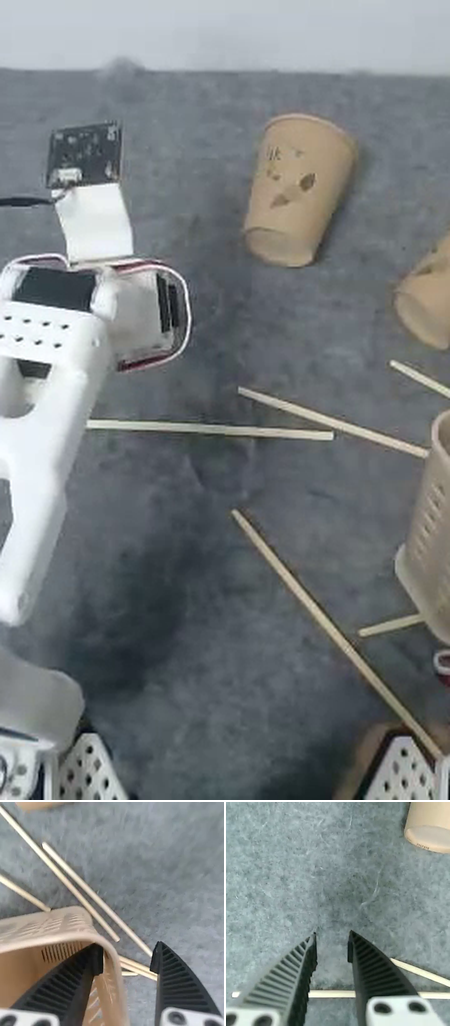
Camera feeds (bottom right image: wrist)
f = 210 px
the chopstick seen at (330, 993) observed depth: 166 mm
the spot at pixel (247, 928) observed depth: 159 mm
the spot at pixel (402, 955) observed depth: 175 mm
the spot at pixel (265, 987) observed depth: 88 mm
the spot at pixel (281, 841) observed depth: 157 mm
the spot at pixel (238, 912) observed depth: 158 mm
